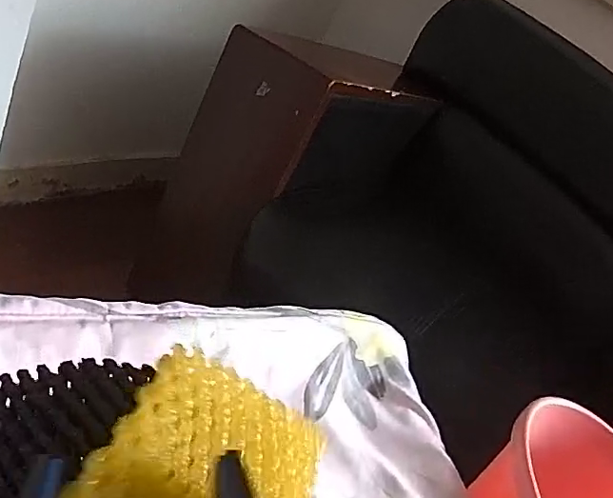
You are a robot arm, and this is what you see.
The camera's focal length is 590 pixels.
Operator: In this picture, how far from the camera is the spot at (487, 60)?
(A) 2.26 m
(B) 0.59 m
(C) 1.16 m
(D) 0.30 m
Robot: C
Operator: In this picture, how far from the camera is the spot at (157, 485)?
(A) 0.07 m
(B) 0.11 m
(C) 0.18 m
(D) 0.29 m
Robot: B
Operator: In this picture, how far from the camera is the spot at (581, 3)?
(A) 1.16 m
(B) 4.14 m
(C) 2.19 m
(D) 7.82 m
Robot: A
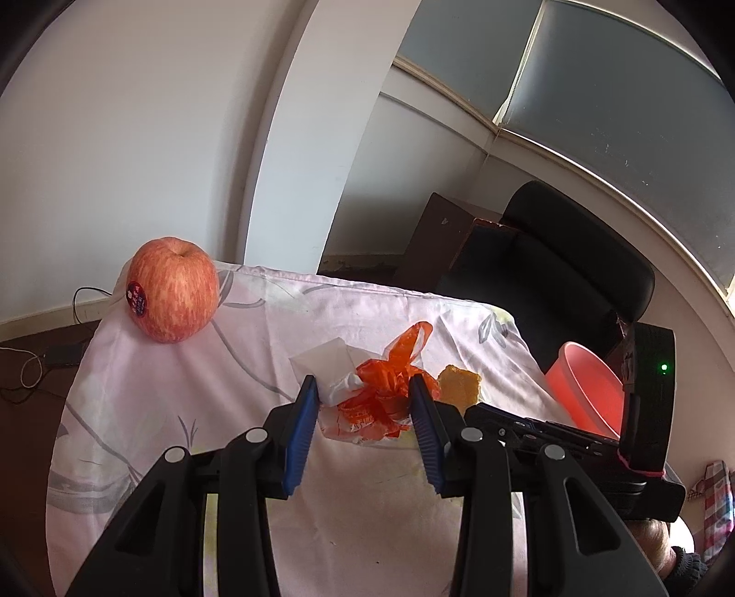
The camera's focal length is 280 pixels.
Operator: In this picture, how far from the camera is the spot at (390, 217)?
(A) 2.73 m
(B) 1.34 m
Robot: B
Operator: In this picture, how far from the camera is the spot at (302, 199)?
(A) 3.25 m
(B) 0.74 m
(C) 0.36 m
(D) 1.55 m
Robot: B
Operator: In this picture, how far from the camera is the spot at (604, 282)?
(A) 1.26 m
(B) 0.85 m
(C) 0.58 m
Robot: B
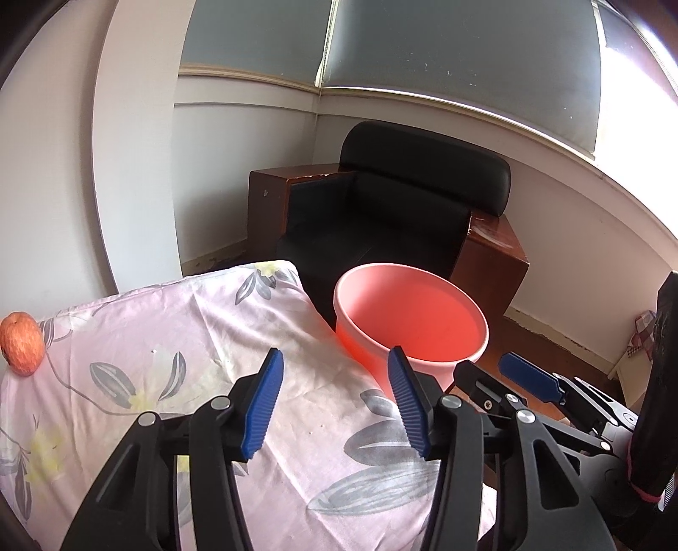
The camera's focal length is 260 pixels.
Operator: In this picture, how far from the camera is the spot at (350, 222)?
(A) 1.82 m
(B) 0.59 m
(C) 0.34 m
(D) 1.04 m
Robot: D
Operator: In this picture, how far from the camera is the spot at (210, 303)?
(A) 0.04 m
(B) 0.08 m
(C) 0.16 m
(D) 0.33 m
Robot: D
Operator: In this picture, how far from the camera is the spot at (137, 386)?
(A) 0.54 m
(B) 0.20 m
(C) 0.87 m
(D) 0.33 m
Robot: B
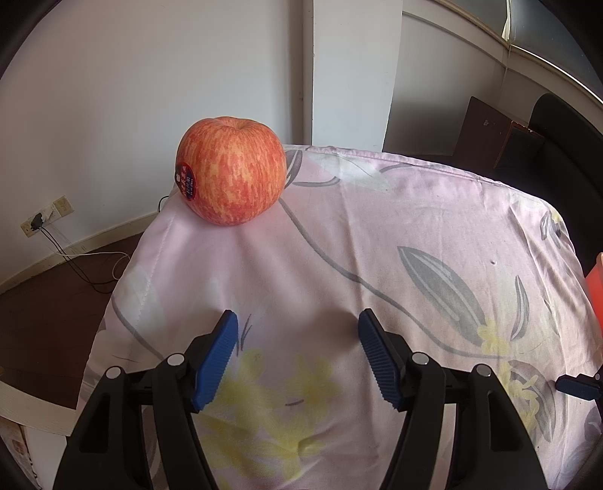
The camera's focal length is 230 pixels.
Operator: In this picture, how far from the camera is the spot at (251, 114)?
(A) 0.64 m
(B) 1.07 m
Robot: A
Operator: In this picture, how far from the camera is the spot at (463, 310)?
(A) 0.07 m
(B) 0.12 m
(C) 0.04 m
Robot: B
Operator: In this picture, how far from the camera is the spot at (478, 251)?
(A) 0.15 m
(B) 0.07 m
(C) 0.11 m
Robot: A
